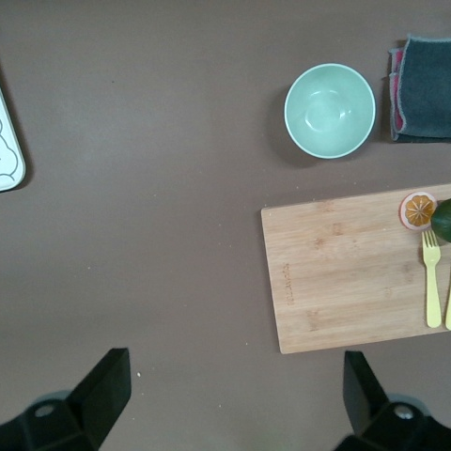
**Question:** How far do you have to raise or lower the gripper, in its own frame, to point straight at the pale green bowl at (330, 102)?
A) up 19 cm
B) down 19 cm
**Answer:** A)

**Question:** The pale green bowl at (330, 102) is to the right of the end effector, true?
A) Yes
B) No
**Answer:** A)

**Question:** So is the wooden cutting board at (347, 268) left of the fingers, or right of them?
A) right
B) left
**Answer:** A)

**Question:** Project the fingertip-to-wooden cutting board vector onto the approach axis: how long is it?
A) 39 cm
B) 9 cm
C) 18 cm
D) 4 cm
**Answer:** A)

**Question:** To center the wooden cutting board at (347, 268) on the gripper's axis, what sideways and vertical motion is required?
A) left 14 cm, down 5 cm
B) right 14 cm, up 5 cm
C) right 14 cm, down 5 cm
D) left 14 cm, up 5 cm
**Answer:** C)

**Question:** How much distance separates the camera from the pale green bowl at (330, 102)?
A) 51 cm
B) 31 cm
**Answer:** A)

